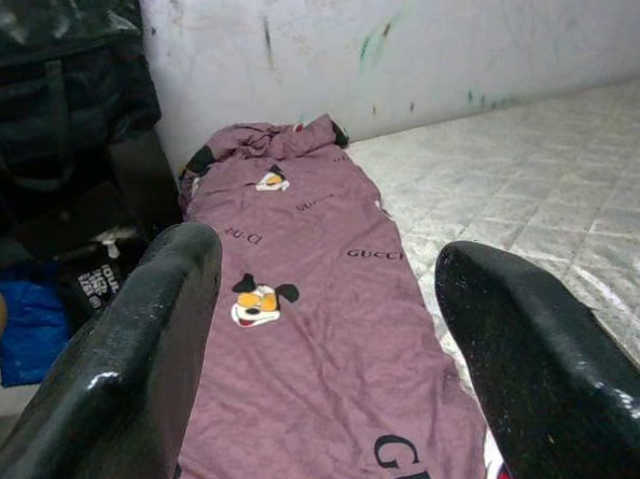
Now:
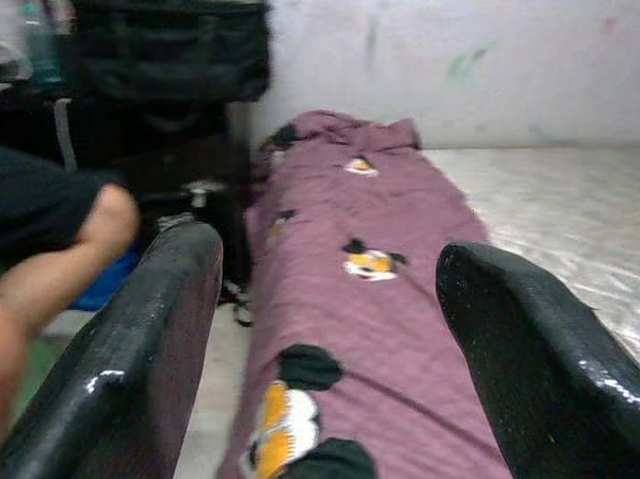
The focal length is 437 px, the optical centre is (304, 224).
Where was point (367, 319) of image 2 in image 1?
[237, 379]
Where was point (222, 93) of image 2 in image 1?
[95, 137]
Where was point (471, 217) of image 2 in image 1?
[381, 220]
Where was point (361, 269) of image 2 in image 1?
[247, 312]
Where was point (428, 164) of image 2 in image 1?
[348, 161]
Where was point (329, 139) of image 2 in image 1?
[244, 154]
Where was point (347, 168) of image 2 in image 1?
[258, 185]
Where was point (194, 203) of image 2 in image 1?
[110, 255]
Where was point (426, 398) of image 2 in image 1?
out of view
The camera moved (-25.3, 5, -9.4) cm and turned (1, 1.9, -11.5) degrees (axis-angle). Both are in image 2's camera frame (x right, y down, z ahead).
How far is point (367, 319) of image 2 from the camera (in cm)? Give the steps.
In image 1: (237, 379)
Lens distortion: small
Corrected for the turn = (237, 379) rotated by (-1, -1.9, 11.5) degrees = (191, 370)
Shift in x = 191 - 367 = -176 px
Pixels from centre = 191 - 304 = -113 px
Depth = (focal length * move right - pixels from centre * move ahead) / shift = (437 * (-25.3) - (-113) * (-9.4)) / (-176) = (-11056.1 - 1062.2) / (-176) = -12118.3 / (-176) = 68.9 cm
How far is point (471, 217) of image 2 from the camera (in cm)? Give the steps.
In image 1: (381, 220)
Lens distortion: small
Corrected for the turn = (381, 220) rotated by (-1, -1.9, 11.5) degrees = (365, 241)
Shift in x = 365 - 471 = -106 px
Pixels from centre = 365 - 304 = 61 px
Depth = (focal length * move right - pixels from centre * move ahead) / shift = (437 * (-25.3) - 61 * (-9.4)) / (-106) = (-11056.1 - (-573.4)) / (-106) = -10482.7 / (-106) = 98.9 cm
